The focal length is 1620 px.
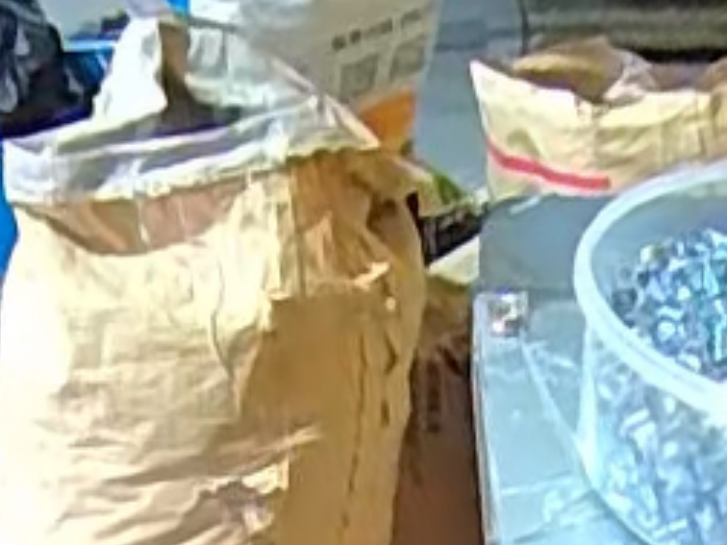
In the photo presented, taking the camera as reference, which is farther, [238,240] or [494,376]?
[238,240]

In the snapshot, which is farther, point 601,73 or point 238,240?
point 601,73

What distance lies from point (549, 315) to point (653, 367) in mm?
119

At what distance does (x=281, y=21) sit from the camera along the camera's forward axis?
1.496 metres

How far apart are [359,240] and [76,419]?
0.831ft

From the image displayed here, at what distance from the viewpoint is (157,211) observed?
1211 millimetres

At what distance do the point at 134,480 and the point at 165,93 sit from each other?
378 millimetres

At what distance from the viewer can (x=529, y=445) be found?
0.509 m

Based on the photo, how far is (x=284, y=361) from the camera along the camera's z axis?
120.9 centimetres

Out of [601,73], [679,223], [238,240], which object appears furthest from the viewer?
[601,73]

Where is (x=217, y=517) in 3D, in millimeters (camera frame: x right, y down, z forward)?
(-109, 183, 1210)

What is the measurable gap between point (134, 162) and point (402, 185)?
0.283m

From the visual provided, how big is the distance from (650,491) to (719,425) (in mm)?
31

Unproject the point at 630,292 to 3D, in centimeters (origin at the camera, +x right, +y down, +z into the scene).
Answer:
(8.3, 0.6, 50.5)

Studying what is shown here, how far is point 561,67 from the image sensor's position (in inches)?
62.18

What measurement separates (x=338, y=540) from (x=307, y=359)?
158mm

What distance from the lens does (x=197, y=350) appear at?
1175 mm

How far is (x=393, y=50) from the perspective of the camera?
1.689 m

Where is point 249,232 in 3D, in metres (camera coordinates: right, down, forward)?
(-0.083, -0.029, 1.193)

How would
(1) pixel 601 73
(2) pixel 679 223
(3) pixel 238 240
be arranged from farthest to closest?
(1) pixel 601 73 → (3) pixel 238 240 → (2) pixel 679 223

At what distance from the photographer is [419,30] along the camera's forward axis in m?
1.669

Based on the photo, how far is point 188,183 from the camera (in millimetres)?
1200

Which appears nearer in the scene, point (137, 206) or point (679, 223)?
point (679, 223)
